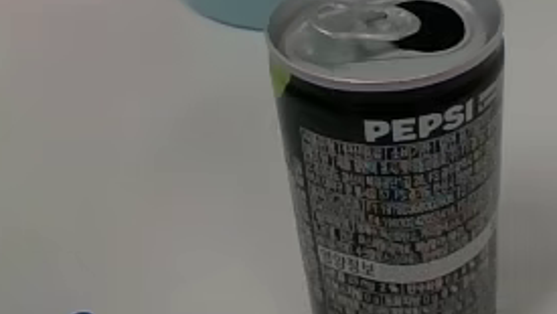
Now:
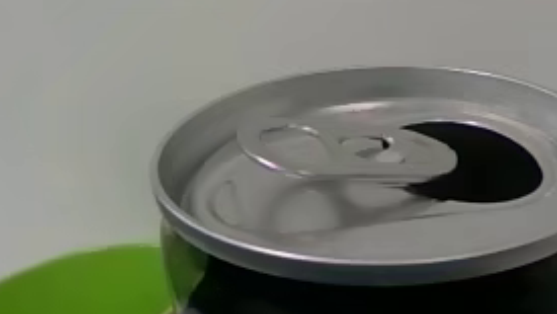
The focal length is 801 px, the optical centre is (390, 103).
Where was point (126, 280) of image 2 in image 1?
out of view
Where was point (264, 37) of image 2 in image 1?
out of view
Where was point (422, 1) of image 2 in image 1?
out of view
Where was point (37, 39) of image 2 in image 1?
out of view
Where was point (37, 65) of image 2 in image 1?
out of view
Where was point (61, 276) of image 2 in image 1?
out of view
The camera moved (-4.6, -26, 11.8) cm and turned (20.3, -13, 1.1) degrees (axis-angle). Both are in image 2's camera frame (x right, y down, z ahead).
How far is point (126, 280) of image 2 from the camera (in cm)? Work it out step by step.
Match in image 1: out of view, so can't triangulate
Depth ~ 53.5 cm
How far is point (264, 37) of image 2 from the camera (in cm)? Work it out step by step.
Match in image 1: out of view, so can't triangulate
Depth ~ 42.9 cm
